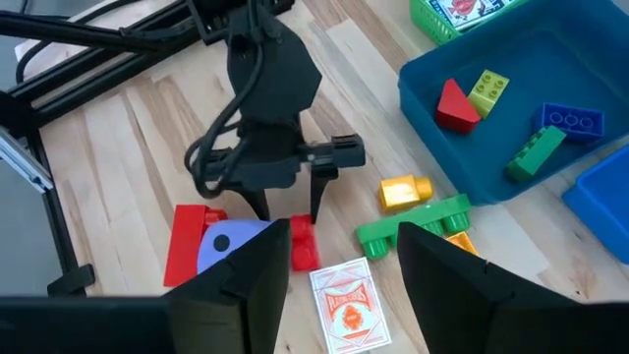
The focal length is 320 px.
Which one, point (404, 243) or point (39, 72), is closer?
point (404, 243)

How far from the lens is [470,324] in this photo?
65 millimetres

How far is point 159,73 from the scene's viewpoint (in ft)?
1.610

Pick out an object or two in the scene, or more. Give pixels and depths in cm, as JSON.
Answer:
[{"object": "green brick", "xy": [418, 213], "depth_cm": 35.1}, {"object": "yellow brick", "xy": [403, 191], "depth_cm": 35.9}]

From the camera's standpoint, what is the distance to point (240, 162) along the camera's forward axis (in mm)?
276

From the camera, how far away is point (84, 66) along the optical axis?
494 millimetres

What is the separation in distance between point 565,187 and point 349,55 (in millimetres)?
321

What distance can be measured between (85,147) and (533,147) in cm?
59.2

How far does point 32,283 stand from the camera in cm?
40.8

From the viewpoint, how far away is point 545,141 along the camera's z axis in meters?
0.355

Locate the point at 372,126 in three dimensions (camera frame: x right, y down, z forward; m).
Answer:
(0.077, -0.069, 0.422)

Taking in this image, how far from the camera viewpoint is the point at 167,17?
50.1 centimetres

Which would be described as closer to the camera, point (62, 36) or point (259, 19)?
point (259, 19)

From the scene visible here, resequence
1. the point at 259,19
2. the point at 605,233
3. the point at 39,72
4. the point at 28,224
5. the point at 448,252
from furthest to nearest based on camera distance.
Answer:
the point at 39,72, the point at 28,224, the point at 605,233, the point at 259,19, the point at 448,252

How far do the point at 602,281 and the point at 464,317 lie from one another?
1.292 feet

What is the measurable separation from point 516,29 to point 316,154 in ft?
1.061

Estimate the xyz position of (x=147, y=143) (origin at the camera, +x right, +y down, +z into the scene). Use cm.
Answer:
(-23.8, -5.1, 45.5)

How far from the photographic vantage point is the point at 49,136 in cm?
47.8
